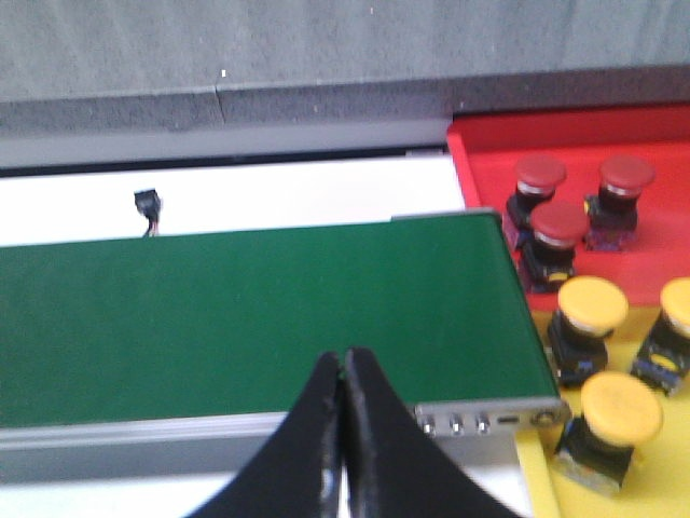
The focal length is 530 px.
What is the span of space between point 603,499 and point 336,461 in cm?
29.8

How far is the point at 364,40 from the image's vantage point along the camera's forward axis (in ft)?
1.784

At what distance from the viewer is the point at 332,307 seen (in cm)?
33.3

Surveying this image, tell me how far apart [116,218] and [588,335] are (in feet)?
1.389

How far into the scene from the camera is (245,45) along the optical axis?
55.0 cm

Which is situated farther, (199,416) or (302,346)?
(302,346)

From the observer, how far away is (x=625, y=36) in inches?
20.26

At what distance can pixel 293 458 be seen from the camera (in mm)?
73

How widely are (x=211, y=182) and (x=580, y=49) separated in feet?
1.241

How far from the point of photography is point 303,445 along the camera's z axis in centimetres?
7.6

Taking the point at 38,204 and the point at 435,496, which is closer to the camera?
the point at 435,496

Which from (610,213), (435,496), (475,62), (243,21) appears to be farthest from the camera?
(243,21)

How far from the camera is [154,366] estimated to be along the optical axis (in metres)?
0.311

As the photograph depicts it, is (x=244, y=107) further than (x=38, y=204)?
No

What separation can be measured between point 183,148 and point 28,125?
14.4cm

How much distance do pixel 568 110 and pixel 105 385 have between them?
1.507 feet

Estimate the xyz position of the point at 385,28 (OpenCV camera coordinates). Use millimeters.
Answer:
(46, -229, 560)

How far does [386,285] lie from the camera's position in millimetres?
343

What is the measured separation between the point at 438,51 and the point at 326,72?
112 mm

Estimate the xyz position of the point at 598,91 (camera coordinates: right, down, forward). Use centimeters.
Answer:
(23.5, -14.2, 49.0)

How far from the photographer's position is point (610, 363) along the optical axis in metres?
0.370

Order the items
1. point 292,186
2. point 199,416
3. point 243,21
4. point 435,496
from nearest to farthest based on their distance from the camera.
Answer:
point 435,496
point 199,416
point 292,186
point 243,21

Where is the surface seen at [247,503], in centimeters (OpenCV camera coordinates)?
(-1.1, 3.0, 6.3)
